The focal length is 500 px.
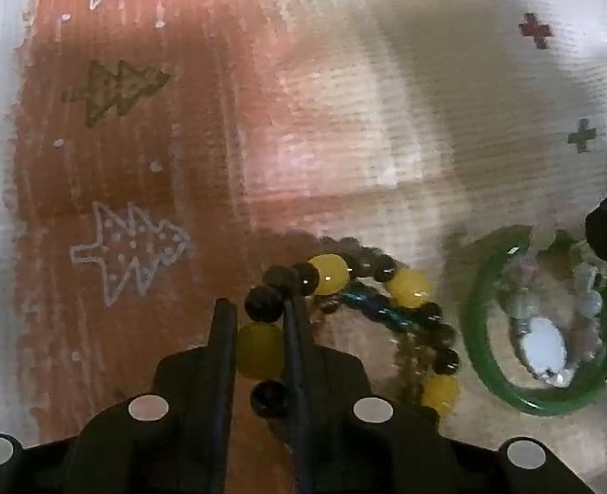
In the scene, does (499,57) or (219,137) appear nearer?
(219,137)

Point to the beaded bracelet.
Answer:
[380,309]

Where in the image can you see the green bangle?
(546, 398)

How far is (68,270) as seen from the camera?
0.514 feet

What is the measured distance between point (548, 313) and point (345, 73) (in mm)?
122

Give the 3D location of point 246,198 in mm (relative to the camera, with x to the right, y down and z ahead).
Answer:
(-20, -17, 172)

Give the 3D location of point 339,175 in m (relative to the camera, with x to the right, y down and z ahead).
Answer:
(0.013, -0.026, 0.178)

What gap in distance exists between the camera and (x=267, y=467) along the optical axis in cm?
14.9

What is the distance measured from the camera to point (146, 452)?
2.82 inches

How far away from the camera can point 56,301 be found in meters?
0.153

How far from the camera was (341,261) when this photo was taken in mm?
148

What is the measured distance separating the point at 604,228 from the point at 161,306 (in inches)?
5.65

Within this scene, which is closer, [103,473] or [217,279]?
[103,473]

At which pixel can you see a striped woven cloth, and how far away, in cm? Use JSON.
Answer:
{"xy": [332, 49], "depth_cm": 19.0}

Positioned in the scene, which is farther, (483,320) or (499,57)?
(499,57)

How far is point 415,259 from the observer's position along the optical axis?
0.174 meters

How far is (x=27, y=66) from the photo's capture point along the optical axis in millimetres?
172

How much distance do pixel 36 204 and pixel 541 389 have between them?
196 mm

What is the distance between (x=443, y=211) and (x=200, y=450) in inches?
5.25

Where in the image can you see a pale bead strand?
(543, 349)

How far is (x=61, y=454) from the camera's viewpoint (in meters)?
0.071
